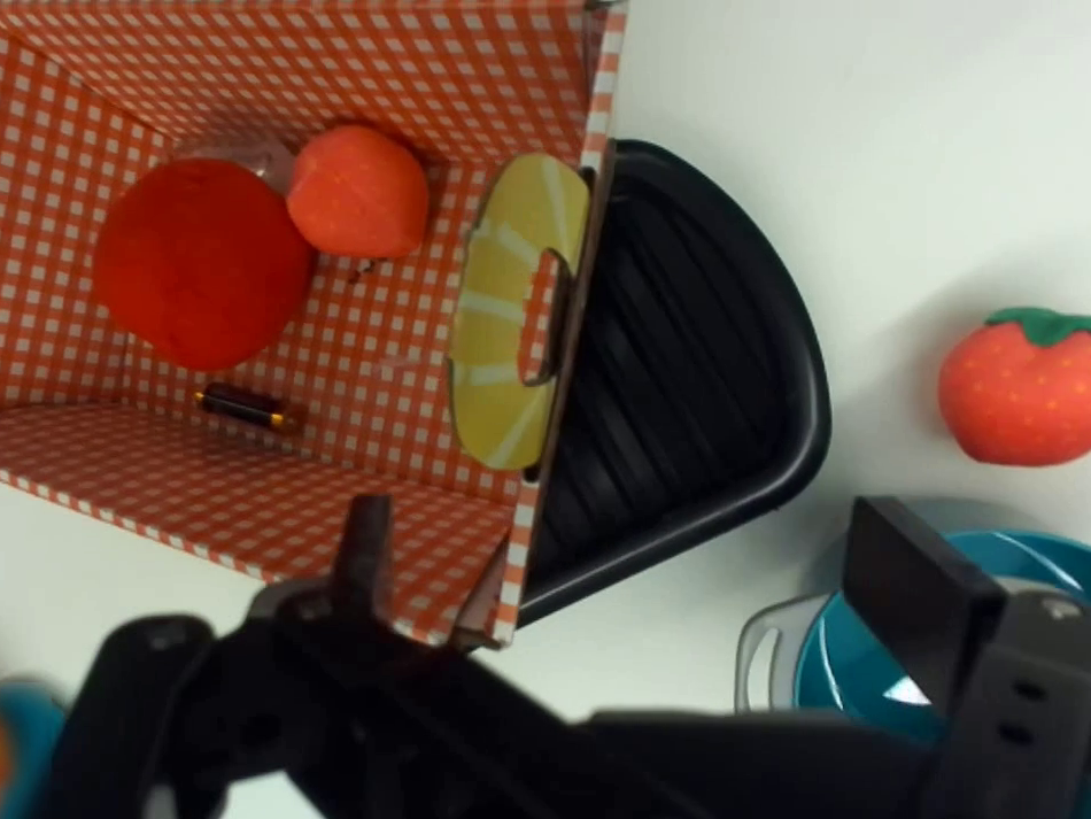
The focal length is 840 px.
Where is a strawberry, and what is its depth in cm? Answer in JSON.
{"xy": [1035, 392], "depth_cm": 26.7}
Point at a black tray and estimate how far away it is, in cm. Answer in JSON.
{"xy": [690, 379], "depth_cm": 34.5}
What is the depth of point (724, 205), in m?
0.314
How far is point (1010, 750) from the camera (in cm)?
8.2
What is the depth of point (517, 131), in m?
0.298
